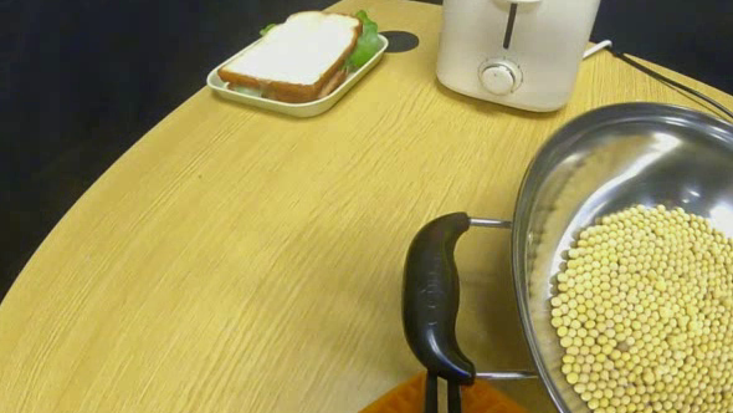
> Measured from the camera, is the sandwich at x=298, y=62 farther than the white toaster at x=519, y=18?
Yes
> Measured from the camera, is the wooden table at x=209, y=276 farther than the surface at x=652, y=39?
No
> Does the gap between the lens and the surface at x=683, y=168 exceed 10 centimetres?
Yes
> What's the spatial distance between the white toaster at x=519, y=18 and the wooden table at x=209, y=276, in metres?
Roughly 0.277 metres.
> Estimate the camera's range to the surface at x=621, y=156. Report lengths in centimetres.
Roughly 22.2 centimetres from the viewpoint.
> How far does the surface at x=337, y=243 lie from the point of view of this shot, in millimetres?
The depth is 233 millimetres.
